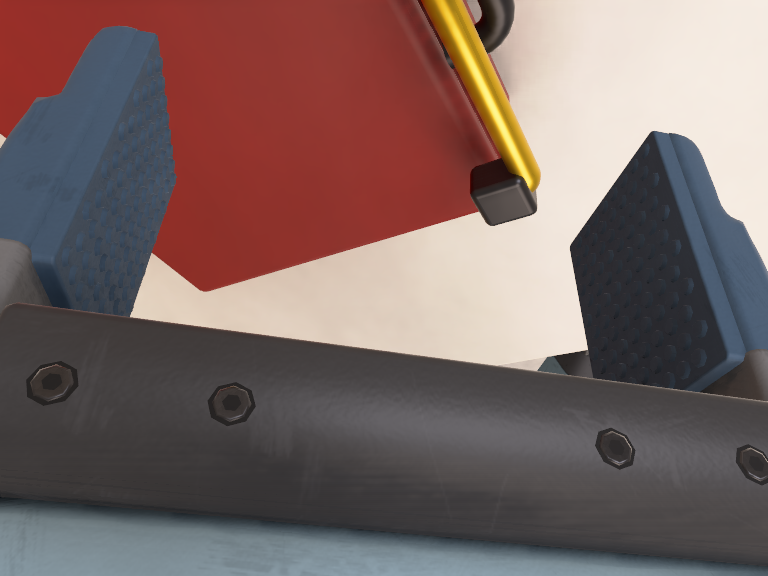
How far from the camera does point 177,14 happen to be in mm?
196

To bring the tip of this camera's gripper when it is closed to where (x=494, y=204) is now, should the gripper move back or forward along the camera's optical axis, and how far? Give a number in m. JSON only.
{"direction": "forward", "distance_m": 0.086}

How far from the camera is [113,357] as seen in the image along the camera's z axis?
2.49 inches

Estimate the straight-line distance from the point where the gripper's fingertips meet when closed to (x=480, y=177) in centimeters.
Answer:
9.2

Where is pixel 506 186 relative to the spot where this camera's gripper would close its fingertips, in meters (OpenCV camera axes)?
(0.039, -0.007, 0.079)

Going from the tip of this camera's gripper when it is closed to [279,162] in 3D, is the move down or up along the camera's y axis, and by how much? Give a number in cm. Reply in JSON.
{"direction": "up", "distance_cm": 2.3}

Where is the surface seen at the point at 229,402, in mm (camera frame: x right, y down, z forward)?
(-16, 12, 62)

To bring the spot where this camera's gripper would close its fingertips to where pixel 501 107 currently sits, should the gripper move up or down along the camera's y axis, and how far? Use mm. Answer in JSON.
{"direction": "up", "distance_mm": 28}

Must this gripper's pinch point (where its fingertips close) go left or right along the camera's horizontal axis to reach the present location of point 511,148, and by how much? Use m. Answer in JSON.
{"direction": "right", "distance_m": 0.039}

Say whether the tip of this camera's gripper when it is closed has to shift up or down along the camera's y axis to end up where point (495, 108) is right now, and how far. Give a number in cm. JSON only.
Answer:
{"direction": "up", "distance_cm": 2.7}

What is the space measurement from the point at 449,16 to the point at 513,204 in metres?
0.073

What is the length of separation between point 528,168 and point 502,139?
0.64 inches

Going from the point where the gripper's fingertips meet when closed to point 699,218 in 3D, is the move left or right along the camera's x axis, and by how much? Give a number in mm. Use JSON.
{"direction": "right", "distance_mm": 53}

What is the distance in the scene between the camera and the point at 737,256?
10.1 centimetres

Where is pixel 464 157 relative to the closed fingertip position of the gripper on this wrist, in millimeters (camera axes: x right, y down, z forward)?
(28, -23, 106)

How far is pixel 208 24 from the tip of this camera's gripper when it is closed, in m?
0.110

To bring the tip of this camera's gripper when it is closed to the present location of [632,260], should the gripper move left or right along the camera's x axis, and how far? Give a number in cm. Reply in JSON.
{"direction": "right", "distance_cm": 4.7}

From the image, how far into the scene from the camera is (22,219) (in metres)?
0.078

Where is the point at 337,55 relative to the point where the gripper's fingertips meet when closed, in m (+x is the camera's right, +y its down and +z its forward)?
(-0.019, -0.051, 0.075)
